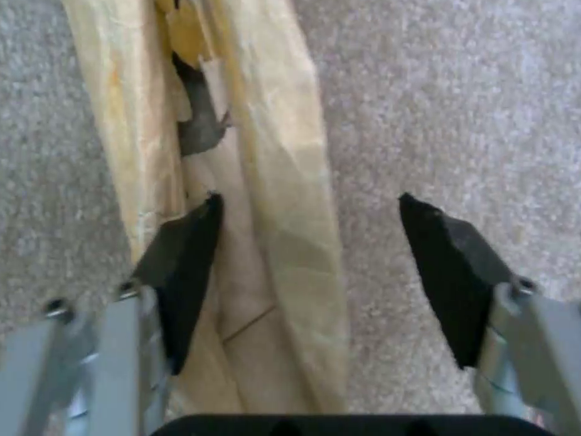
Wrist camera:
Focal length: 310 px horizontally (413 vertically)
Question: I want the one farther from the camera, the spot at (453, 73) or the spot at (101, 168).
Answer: That's the spot at (453, 73).

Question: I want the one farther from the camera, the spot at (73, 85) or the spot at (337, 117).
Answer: That's the spot at (337, 117).

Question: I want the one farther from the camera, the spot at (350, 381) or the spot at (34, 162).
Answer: That's the spot at (350, 381).

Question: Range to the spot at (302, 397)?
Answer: It's 5.6 in away.

